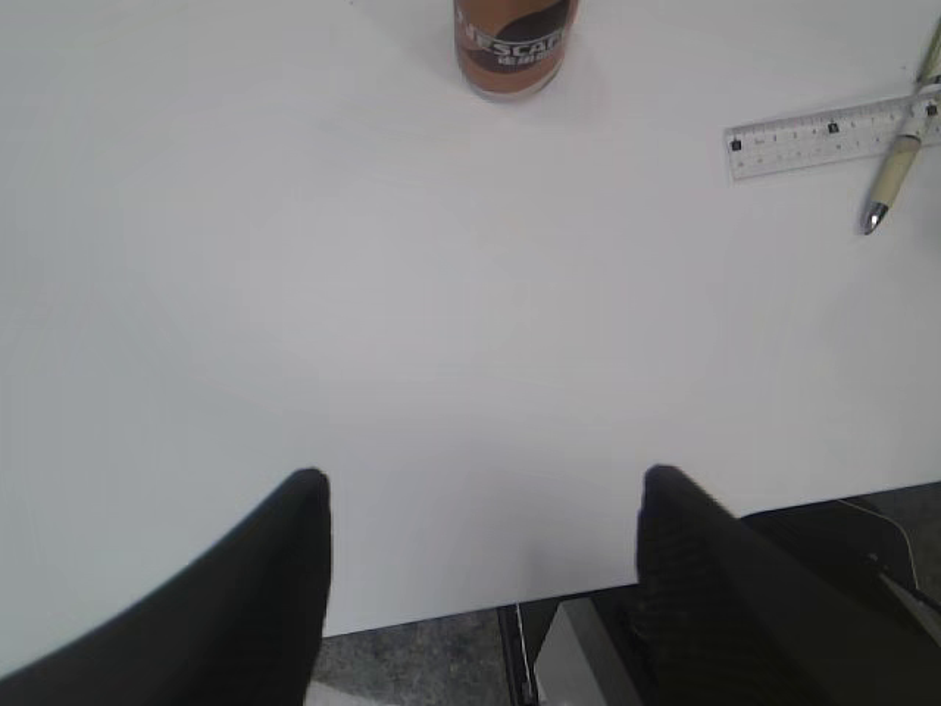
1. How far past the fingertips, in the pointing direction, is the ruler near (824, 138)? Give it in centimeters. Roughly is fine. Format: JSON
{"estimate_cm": 30}
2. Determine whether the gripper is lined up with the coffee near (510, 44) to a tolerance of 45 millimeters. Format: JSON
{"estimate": false}
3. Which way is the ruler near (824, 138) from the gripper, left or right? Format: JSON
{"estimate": "right"}
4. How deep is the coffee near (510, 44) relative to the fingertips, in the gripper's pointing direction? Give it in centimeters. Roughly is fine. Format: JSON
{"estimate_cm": 25}
